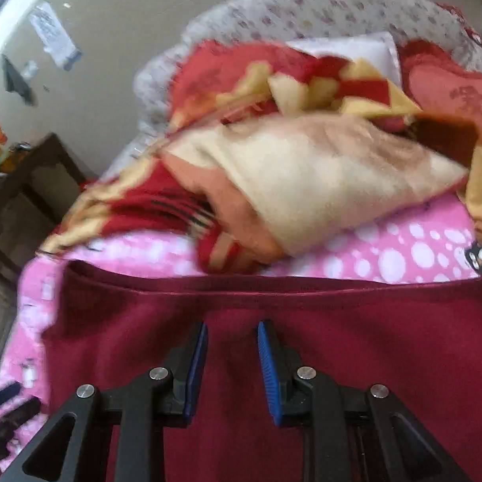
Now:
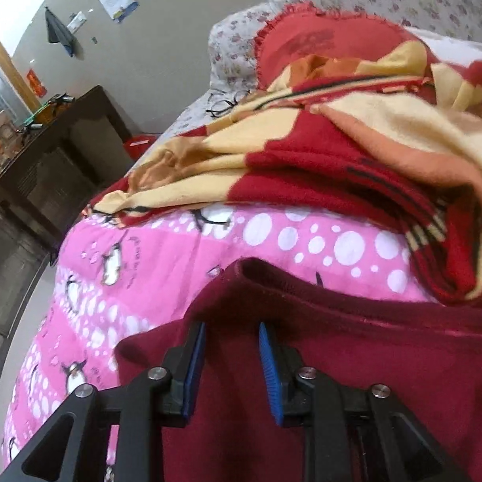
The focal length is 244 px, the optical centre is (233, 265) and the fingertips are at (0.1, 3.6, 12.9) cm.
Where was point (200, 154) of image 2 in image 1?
[94, 203]
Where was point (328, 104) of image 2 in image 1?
[168, 148]
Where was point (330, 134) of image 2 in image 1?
[157, 175]
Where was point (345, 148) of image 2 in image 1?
[160, 183]
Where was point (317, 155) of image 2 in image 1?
[140, 195]
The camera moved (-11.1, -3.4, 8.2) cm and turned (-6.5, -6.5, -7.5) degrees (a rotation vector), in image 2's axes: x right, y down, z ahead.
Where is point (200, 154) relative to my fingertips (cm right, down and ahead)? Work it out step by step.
Match in image 1: (94, 203)
Lens distortion: too large to triangulate
Estimated depth ≈ 21.5 cm
Right of the camera ≈ -3.2 cm
Down from the camera ≈ -10.6 cm
From the fingertips = (right, down, depth) − fingertips = (-3.2, -10.6, 21.5) − (0.1, 3.6, 12.9) = (-3.3, -14.2, 8.6) cm
Between the fingers? no
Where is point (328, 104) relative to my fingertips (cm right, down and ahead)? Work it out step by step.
Match in image 1: (168, 148)
Lens distortion: too large to triangulate
Estimated depth ≈ 16.9 cm
Right of the camera ≈ 8.4 cm
Down from the camera ≈ -14.2 cm
From the fingertips = (right, down, depth) − fingertips = (8.4, -14.2, 16.9) − (0.1, 3.6, 12.9) = (8.3, -17.8, 4.0) cm
Between the fingers? no
